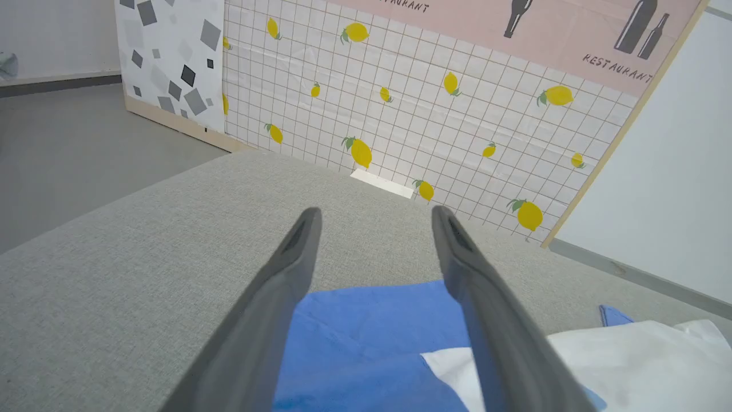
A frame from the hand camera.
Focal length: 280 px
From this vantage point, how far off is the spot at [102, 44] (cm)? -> I'd say 139.1 centimetres.
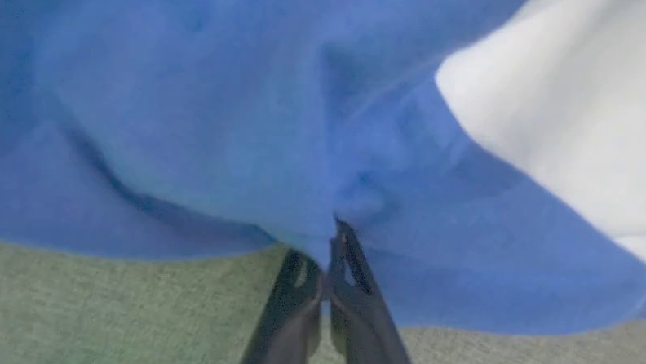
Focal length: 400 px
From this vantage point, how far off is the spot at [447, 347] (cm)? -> I'd say 10.6 centimetres.
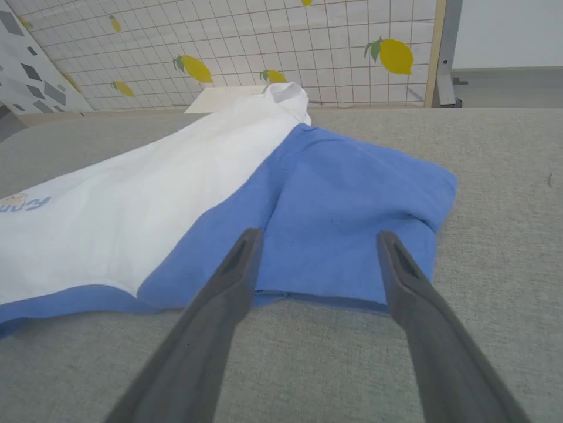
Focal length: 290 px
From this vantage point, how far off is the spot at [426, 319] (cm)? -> I'd say 6.9 centimetres.
